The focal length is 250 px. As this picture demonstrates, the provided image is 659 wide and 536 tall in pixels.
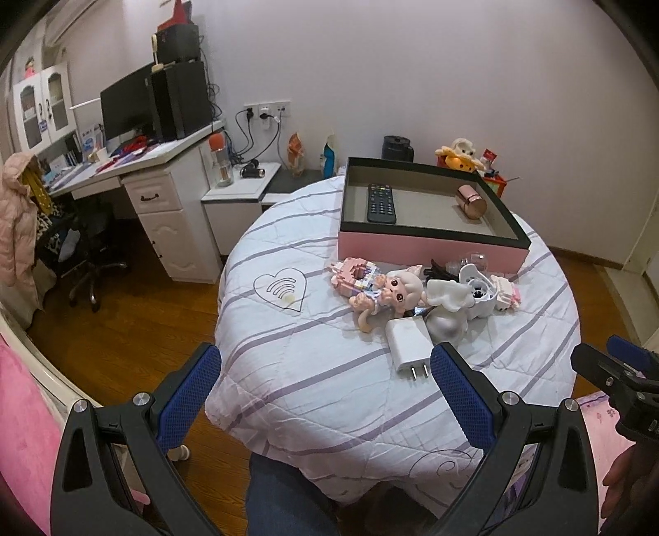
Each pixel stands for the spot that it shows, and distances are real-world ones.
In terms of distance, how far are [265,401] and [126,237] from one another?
214.3 cm

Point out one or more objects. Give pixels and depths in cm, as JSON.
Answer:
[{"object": "doll", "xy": [391, 290], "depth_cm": 24.5}, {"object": "white charger", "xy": [409, 342], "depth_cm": 22.4}, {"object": "quilted cover", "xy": [313, 370], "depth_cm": 22.5}, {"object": "pink brick model", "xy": [354, 276], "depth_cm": 29.6}]

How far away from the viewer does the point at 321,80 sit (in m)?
0.956

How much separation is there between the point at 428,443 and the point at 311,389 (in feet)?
0.386

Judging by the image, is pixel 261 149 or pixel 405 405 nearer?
pixel 405 405

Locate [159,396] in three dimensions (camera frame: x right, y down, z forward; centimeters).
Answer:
(-5.5, 4.2, 6.5)

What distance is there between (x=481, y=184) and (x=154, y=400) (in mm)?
559

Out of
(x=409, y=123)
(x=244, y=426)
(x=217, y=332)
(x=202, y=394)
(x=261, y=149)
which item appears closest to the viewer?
(x=202, y=394)

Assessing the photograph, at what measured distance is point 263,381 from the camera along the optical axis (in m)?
0.223

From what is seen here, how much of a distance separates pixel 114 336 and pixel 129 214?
120.1 cm

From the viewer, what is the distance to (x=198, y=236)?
1.084m

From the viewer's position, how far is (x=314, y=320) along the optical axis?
0.266m

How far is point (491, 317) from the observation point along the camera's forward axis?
256 mm

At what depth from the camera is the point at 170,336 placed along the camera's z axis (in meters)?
1.036

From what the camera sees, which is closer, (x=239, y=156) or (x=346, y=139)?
(x=346, y=139)

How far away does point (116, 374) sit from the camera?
85.8 cm

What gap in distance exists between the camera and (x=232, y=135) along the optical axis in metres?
1.177

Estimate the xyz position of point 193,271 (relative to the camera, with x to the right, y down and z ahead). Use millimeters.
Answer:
(-673, 0, 1197)
